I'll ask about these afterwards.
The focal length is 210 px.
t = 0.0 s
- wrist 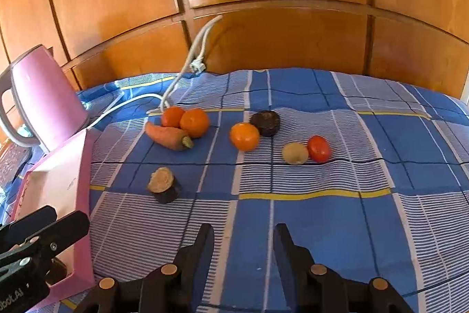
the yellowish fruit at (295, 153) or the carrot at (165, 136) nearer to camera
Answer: Looking at the yellowish fruit at (295, 153) and the carrot at (165, 136), what sits nearer the lens is the yellowish fruit.
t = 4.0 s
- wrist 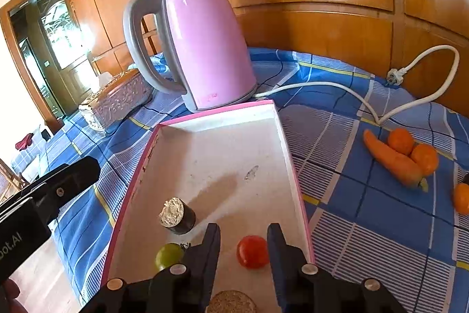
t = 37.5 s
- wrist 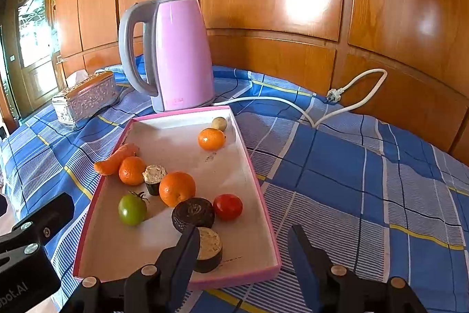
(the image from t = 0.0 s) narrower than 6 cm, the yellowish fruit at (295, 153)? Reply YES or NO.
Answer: YES
